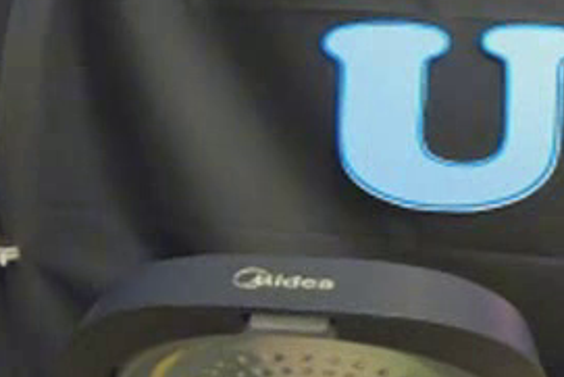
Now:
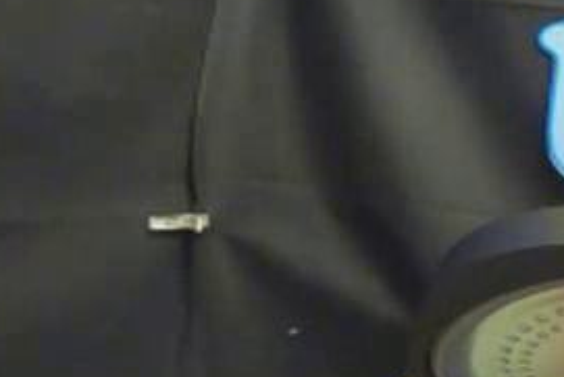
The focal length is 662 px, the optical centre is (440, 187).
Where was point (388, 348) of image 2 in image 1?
hidden
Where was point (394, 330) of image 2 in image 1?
hidden
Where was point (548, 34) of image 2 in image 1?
[333, 39]
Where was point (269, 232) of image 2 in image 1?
[79, 261]
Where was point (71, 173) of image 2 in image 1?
out of view
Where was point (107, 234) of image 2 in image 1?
out of view
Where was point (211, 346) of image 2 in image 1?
out of view
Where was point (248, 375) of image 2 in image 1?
out of view
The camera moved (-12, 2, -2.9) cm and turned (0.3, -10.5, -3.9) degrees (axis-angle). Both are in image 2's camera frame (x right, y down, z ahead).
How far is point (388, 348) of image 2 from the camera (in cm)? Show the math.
Match in image 1: hidden, so can't triangulate
Depth ≈ 102.1 cm
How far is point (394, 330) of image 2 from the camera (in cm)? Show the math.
Match in image 1: hidden, so can't triangulate
Depth ≈ 100.9 cm
